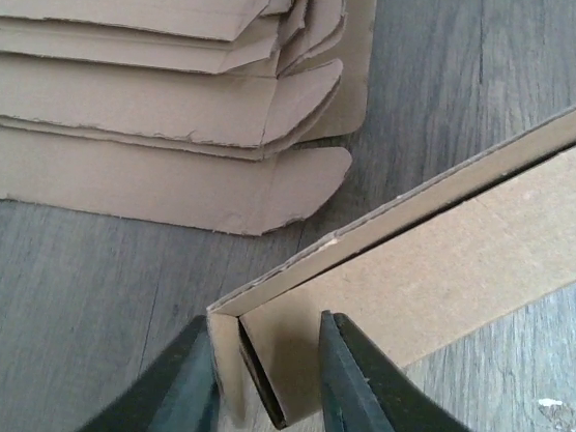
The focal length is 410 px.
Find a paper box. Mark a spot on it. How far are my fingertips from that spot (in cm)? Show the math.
Where the fingertips would meet: pixel (270, 340), depth ≈ 9.5 cm
Paper box: pixel (495, 233), depth ≈ 11.8 cm
Ahead = object depth − fingertip depth = 11.8 − 9.5 = 2.3 cm
Right of the fingertips ≈ 6.6 cm
Down from the fingertips ≈ -2.3 cm
Straight-line distance = √(ahead² + right² + down²) = √(2.3² + 6.6² + (-2.3)²) = 7.4 cm
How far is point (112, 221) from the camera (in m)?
0.265
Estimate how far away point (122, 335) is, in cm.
23.9
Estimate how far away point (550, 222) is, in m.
0.115
